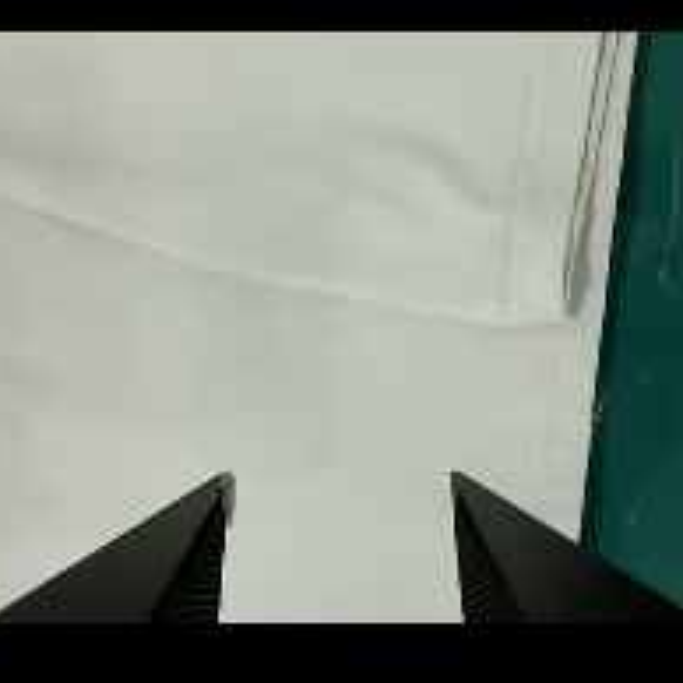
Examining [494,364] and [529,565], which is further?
[494,364]

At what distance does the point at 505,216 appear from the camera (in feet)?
0.875

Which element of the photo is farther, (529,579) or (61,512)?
(61,512)

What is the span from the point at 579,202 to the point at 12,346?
0.745 ft

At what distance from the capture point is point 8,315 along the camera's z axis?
1.071 feet

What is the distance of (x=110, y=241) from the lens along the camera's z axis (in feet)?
1.006

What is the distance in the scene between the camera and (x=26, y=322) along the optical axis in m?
0.325

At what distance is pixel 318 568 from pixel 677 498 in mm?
132

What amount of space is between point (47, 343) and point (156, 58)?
121 millimetres

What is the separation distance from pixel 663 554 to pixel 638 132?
0.139 metres

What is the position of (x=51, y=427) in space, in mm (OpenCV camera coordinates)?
(-122, 36, 333)

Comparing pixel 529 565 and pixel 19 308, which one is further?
pixel 19 308

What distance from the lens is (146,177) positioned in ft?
0.976

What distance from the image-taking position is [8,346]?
0.330 metres

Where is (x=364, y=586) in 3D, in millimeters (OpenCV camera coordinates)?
(9, 95, 310)

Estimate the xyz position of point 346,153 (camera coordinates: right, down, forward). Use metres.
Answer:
(0.002, -0.064, 0.277)

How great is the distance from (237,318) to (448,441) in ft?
0.293

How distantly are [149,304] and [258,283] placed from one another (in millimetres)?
46

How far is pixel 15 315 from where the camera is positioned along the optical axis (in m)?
0.326

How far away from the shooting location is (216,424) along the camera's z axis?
31.2 cm

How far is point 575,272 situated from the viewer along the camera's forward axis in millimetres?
263
